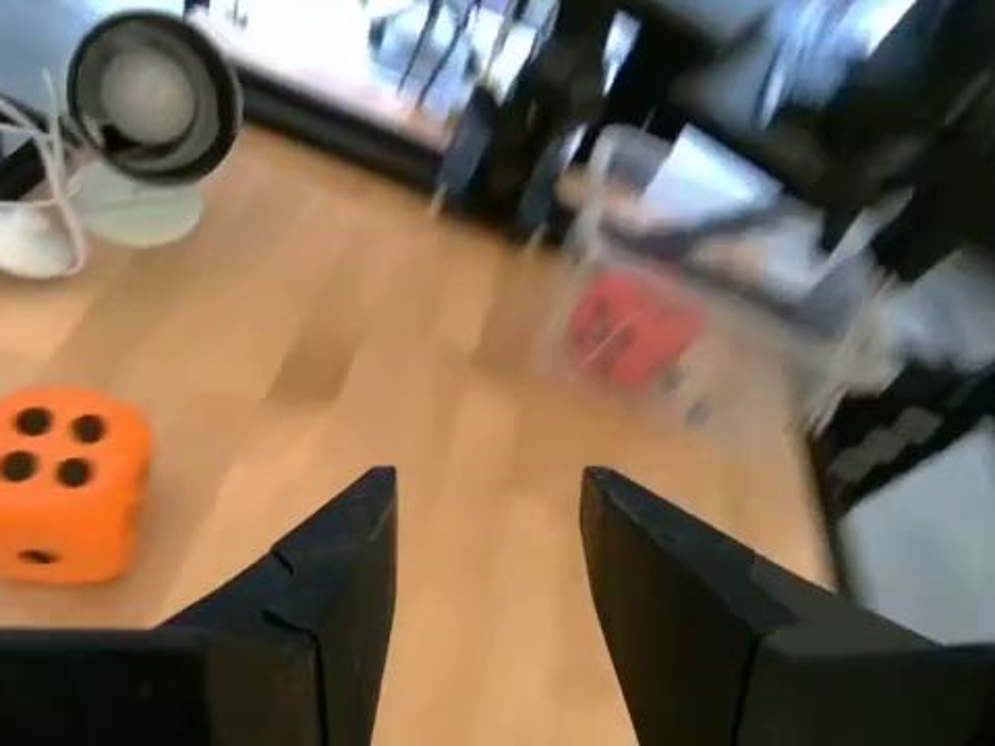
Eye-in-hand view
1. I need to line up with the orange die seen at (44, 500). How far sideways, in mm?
left by 188 millimetres
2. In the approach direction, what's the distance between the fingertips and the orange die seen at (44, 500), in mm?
178 millimetres
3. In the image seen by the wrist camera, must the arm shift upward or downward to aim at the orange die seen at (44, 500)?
down
